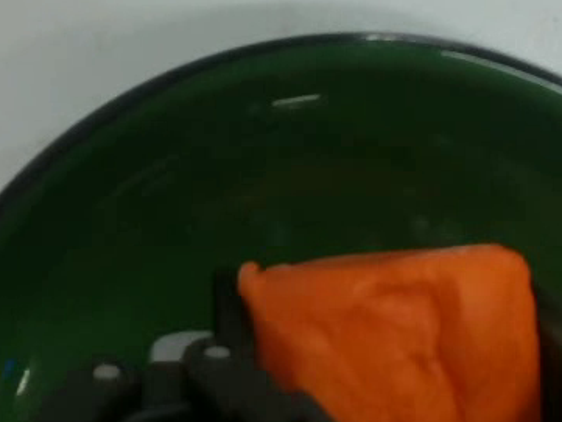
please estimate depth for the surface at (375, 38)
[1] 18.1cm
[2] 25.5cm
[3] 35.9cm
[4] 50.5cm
2
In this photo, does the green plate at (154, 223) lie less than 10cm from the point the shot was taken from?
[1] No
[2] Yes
1
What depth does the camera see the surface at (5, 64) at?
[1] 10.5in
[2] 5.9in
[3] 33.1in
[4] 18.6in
1
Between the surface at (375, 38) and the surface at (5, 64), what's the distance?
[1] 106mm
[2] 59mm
1
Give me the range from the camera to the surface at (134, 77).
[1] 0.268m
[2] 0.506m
1
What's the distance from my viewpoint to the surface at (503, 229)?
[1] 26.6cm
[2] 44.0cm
1
